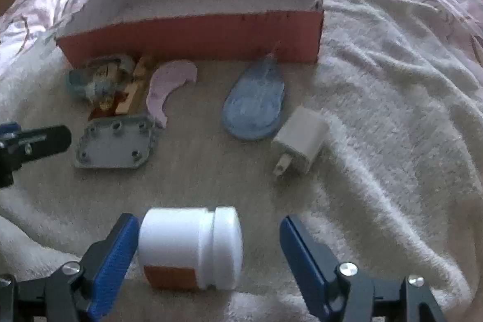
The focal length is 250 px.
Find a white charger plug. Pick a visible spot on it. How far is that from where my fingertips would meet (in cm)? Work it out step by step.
Where the fingertips would meet: at (209, 222), depth ≈ 12.9 cm
White charger plug: at (300, 142), depth ≈ 13.4 cm
Forward = object depth − fingertip depth = 13.4 − 12.9 = 0.5 cm
Right of the fingertips ≈ 5.1 cm
Down from the fingertips ≈ -4.2 cm
Distance = √(forward² + right² + down²) = √(0.5² + 5.1² + (-4.2)²) = 6.6 cm
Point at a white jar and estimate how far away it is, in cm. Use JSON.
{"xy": [193, 248], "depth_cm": 9.9}
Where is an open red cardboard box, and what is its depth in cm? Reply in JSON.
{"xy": [201, 35], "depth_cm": 19.5}
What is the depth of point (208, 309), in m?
0.10
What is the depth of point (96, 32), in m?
0.21
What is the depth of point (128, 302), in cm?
11.2
